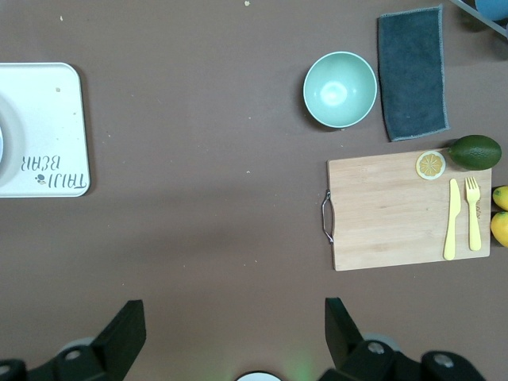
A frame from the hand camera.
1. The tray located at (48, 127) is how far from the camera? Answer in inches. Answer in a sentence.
In this image, the depth of the tray located at (48, 127) is roughly 24.4 inches.
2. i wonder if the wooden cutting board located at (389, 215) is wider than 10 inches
yes
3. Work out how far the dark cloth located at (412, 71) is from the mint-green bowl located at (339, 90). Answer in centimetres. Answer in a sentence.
The dark cloth located at (412, 71) and the mint-green bowl located at (339, 90) sit about 14.8 centimetres from each other.
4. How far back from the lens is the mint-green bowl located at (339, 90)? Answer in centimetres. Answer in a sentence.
In camera coordinates, the mint-green bowl located at (339, 90) has a depth of 58.9 centimetres.
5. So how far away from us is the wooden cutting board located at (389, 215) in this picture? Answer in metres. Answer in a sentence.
The wooden cutting board located at (389, 215) has a depth from the camera of 0.634 metres.
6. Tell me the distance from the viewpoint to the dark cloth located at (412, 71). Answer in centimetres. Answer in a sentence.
Seen from the camera, the dark cloth located at (412, 71) lies at a depth of 59.1 centimetres.
